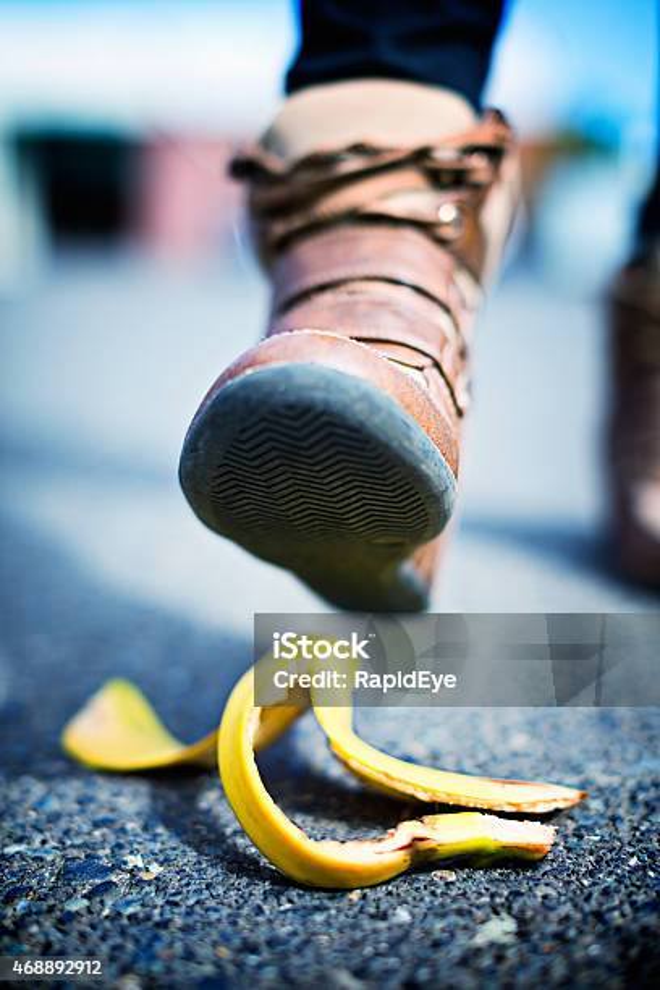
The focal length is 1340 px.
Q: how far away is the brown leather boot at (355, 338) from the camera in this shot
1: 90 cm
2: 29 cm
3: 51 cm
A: 3
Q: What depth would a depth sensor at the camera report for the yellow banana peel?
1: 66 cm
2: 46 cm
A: 2
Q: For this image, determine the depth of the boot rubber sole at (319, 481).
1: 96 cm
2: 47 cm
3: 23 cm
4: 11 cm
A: 2
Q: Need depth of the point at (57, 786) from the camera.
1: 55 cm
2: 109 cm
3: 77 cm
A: 1
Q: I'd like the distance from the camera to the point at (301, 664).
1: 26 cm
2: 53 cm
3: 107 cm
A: 2
